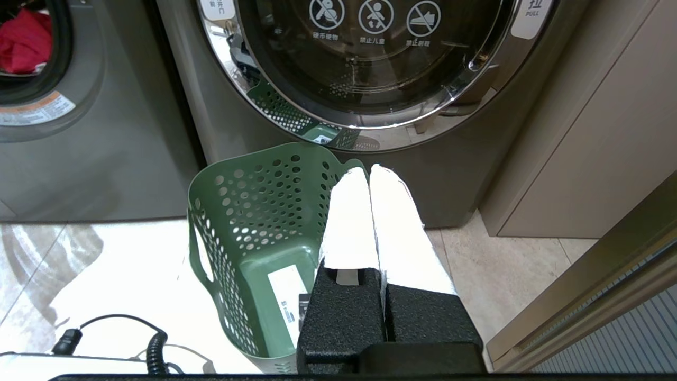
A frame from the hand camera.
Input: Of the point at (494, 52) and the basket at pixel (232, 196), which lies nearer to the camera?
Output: The point at (494, 52)
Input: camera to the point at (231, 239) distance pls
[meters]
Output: About 0.736 metres
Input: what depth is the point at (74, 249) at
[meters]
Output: About 0.822 metres
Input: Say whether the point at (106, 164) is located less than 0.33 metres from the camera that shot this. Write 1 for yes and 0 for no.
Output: 0
